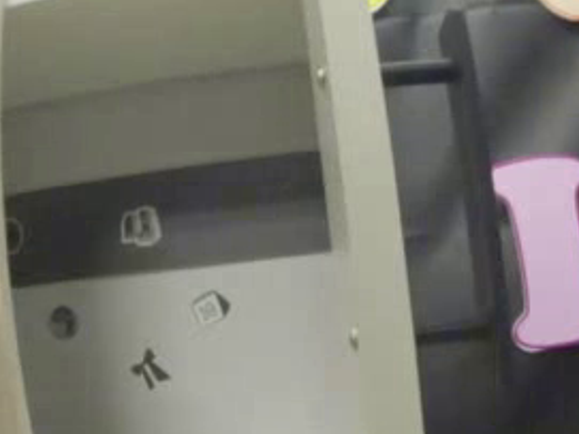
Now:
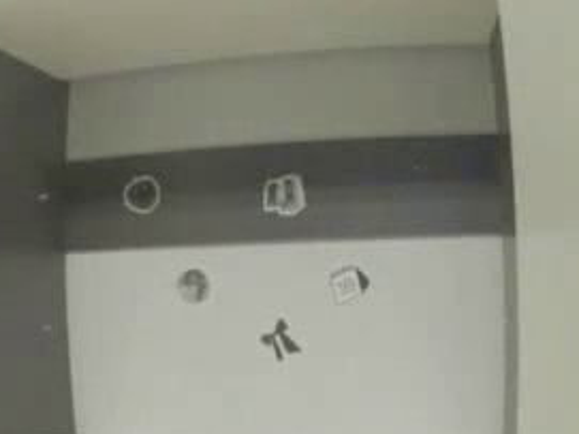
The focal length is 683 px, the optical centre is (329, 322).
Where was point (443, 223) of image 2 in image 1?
[295, 242]
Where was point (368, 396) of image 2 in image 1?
[240, 416]
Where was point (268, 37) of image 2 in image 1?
[109, 71]
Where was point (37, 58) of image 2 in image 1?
out of view
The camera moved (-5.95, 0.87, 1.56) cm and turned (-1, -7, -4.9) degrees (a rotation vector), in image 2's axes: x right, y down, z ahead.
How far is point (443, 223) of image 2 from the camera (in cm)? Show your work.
In image 1: (295, 242)
Lens distortion: too large to triangulate
Estimated depth ≈ 70.8 cm
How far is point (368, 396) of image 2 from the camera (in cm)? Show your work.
In image 1: (240, 416)
Lens distortion: too large to triangulate
Estimated depth ≈ 74.1 cm
